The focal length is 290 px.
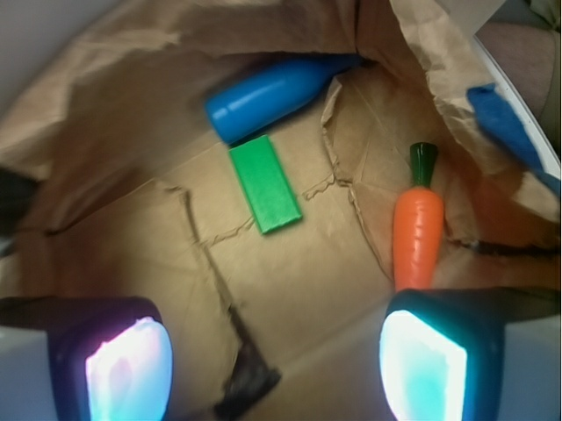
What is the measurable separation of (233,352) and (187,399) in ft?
0.14

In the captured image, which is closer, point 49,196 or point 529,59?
point 49,196

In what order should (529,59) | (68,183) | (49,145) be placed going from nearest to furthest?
1. (49,145)
2. (68,183)
3. (529,59)

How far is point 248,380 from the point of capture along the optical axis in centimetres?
19.2

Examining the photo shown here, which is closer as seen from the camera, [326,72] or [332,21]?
[332,21]

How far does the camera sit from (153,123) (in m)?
0.20

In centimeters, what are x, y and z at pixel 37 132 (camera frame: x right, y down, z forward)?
(-10.9, -3.9, 12.9)

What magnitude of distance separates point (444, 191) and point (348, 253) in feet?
0.25

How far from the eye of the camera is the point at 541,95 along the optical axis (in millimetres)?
336

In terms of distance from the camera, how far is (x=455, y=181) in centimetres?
18.6

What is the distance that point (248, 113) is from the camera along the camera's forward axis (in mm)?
195

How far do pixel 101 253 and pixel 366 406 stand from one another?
21.6 cm

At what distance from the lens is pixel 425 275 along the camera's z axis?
0.574 ft

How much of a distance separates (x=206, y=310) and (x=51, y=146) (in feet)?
0.44

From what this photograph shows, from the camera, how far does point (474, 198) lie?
0.568 feet

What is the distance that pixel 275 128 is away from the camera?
217mm

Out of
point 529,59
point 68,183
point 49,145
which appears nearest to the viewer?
point 49,145

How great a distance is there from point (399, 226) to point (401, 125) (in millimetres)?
75

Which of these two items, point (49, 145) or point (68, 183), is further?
point (68, 183)

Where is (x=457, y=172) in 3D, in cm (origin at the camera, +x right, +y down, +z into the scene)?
(12.6, -2.8, 18.6)

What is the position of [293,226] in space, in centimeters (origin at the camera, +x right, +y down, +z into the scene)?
(1.9, 0.9, 20.7)

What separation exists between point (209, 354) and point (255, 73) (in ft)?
0.64

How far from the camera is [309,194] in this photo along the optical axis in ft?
0.69
